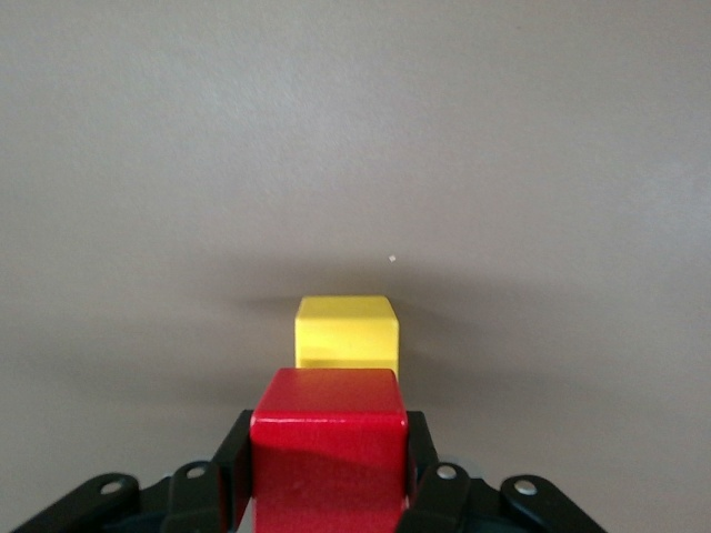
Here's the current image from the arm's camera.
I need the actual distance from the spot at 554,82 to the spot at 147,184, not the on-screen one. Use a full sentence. The estimated distance from the spot at 147,184 to the spot at 554,82 is 23.3 cm.
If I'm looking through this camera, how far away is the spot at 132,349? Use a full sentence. The distance from the camera to the spot at 132,349 is 25.3 cm.
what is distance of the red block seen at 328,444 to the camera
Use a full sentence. From the look of it, the red block seen at 328,444 is 13.6 cm from the camera.
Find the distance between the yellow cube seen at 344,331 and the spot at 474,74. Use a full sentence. The real-world distance between the yellow cube seen at 344,331 and the spot at 474,74 is approximately 15.7 cm.
